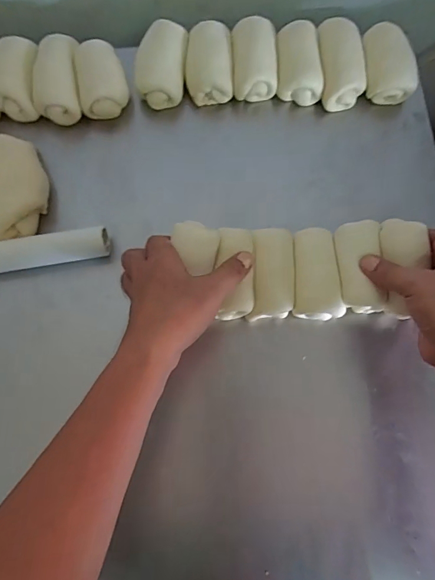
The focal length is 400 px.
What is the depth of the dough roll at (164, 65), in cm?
47.4
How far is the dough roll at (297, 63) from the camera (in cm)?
47.9
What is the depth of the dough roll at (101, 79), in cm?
47.4
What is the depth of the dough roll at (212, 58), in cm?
47.5
